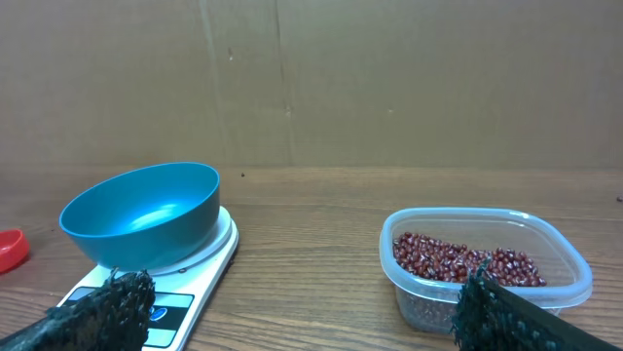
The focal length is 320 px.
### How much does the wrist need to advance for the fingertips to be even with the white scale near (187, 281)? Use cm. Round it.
about 19 cm

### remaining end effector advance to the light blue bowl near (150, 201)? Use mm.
about 301 mm

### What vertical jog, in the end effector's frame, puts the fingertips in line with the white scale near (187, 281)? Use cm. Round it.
down 17 cm

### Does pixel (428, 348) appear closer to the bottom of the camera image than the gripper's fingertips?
yes

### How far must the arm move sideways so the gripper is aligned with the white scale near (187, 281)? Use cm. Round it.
left 13 cm

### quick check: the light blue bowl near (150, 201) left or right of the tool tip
left

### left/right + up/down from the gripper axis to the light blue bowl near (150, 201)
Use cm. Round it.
left 22 cm / down 14 cm

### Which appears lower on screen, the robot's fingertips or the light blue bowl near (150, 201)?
the robot's fingertips

